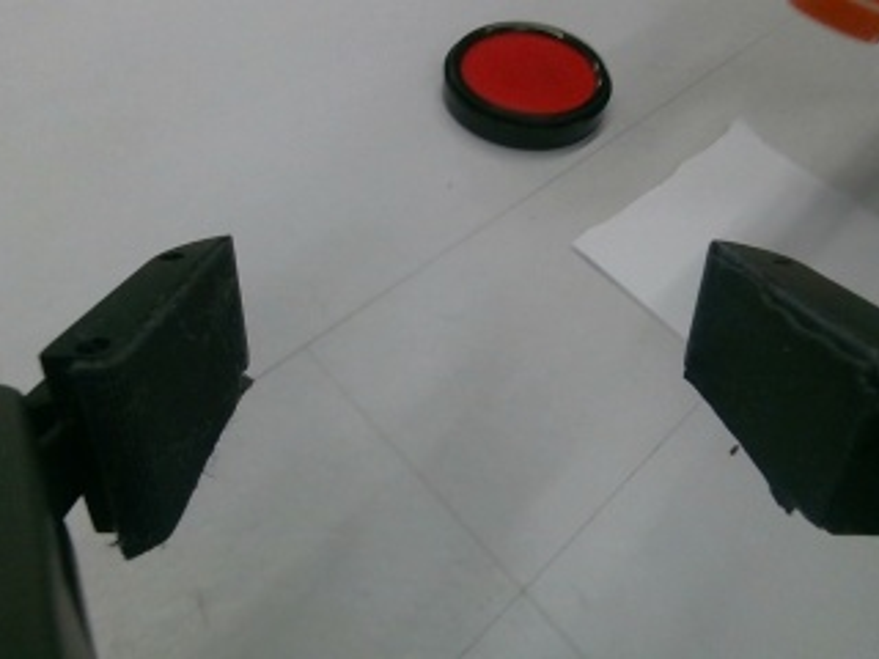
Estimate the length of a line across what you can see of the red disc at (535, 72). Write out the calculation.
Physical span ≈ 5.5 cm
Endpoints: (462, 72), (594, 72)
Span in pixels = 594 - 462 = 132 px
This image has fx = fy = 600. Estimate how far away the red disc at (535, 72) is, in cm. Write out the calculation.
Distance = focal length · physical span / span in pixels = 600 · 5.5 / 132 = 25.0 cm
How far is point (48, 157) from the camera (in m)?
0.219
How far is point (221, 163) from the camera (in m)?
0.223
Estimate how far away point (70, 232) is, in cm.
20.1
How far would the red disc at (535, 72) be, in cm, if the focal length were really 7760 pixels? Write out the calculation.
Distance = focal length · physical span / span in pixels = 7760 · 5.5 / 132 = 323.3 cm
